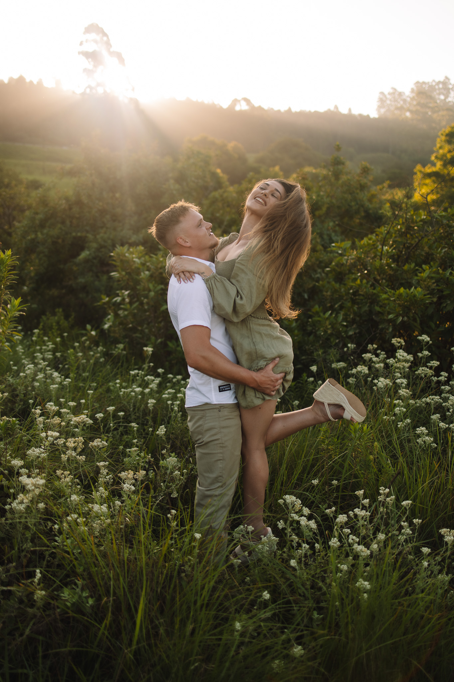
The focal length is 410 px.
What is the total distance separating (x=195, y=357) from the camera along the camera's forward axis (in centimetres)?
212

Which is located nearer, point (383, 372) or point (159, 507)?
point (159, 507)

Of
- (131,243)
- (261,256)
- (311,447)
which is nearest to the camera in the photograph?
(261,256)

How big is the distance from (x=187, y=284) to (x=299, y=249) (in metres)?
0.71

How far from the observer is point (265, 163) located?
4553cm

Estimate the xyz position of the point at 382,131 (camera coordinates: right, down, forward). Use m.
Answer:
(27.06, -36.35, 71.50)

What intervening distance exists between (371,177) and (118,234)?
19.2 feet

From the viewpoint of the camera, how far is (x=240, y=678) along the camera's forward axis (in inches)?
59.0

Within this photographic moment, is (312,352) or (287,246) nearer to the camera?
(287,246)

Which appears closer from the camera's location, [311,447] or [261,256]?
[261,256]

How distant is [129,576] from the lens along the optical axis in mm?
1761

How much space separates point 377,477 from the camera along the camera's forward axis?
108 inches

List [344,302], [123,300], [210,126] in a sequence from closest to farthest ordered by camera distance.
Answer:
1. [344,302]
2. [123,300]
3. [210,126]

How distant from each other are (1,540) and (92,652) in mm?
777

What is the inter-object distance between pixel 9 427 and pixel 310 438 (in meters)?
2.20

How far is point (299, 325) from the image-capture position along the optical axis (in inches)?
198

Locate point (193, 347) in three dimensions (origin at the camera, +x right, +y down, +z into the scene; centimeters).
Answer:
(-17, 3, 211)

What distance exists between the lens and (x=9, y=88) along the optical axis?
31.2 m

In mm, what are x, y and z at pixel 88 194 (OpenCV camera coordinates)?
(-2813, -2965, 8359)

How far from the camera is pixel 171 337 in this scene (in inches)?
224

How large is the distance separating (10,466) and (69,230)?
6798 mm

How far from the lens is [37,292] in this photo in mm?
8250

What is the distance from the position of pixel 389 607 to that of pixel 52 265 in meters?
8.26
